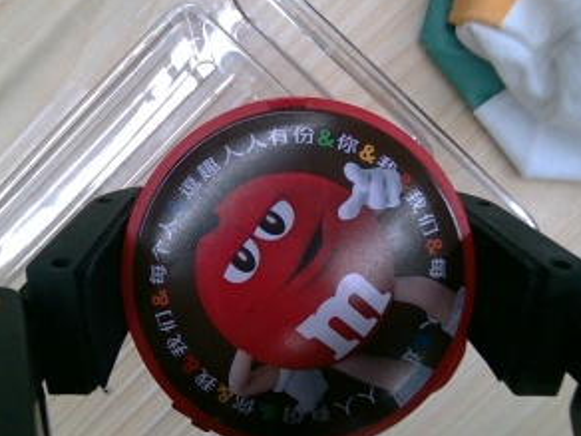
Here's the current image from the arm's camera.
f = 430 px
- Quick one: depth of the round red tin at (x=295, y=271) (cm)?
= 8.0
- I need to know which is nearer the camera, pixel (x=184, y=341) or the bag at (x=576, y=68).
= pixel (x=184, y=341)
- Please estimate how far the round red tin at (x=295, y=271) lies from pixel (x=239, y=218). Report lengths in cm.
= 1.4
